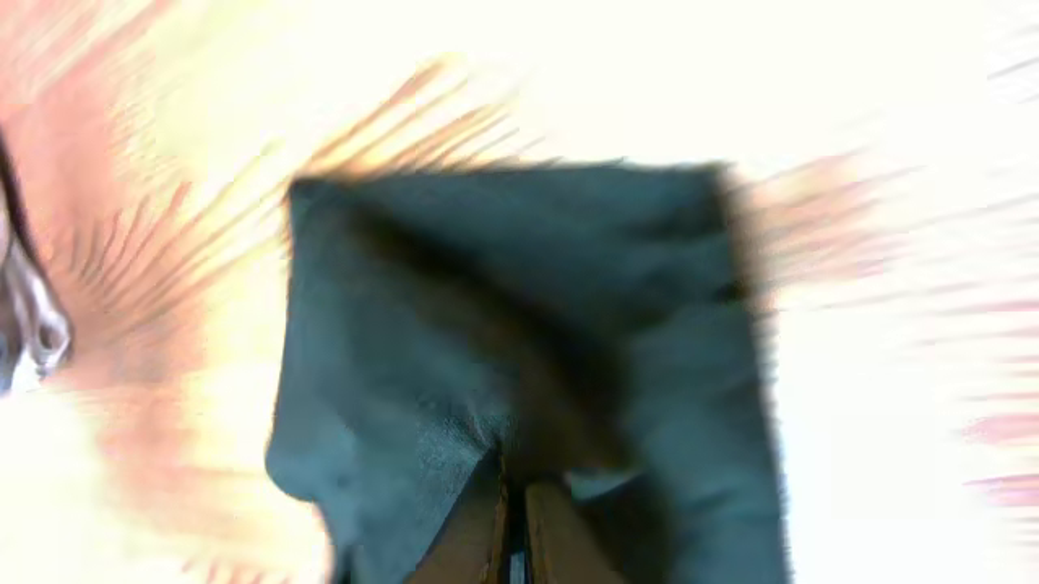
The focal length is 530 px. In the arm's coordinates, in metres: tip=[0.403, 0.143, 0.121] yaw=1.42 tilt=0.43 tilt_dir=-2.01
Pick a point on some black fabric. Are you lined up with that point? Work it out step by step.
Black fabric: at (521, 322)
Spot straight below the gripper: (641, 299)
Error right in the image ≈ -0.045 m
Error up in the image ≈ -0.014 m
Image right, in the arm's axes = (cos(yaw), sin(yaw)) = (cos(1.42), sin(1.42)) = (0.150, 0.989)
Image up, in the arm's axes = (-sin(yaw), cos(yaw)) = (-0.989, 0.150)
Move = error right × image right + error up × image up = -0.045 × (0.150, 0.989) + (-0.014) × (-0.989, 0.150) = (0.007, -0.047) m
Goal = tip + move = (0.403, 0.143) + (0.007, -0.047) = (0.410, 0.096) m
Length of the move = √(0.007² + (-0.047)²) = 0.048 m
Lined up (within 0.02 m)? 0.048 ≥ 0.02, so no
